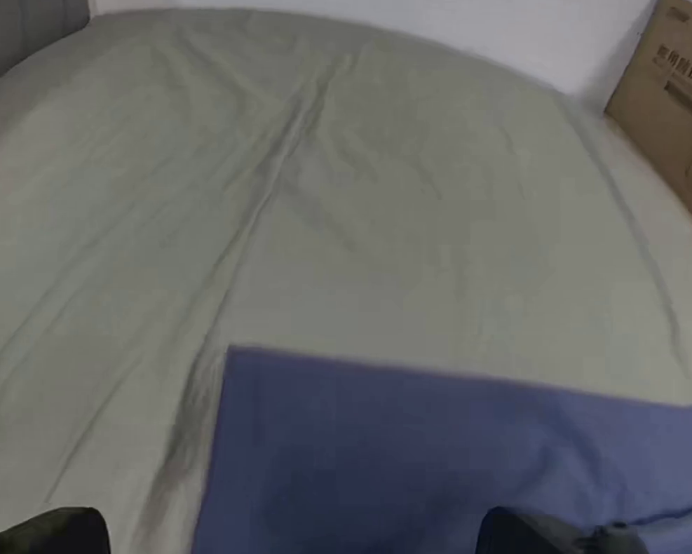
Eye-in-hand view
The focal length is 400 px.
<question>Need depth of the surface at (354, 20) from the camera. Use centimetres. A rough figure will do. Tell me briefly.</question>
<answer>The z-distance from the camera to the surface at (354, 20) is 92cm.</answer>
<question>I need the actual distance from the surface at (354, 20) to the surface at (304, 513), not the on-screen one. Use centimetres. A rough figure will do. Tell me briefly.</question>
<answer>distance from the surface at (354, 20) to the surface at (304, 513) is roughly 109cm</answer>
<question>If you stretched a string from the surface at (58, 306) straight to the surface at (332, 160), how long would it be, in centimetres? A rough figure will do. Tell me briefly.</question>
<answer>A string stretched from the surface at (58, 306) to the surface at (332, 160) would measure 28cm.</answer>
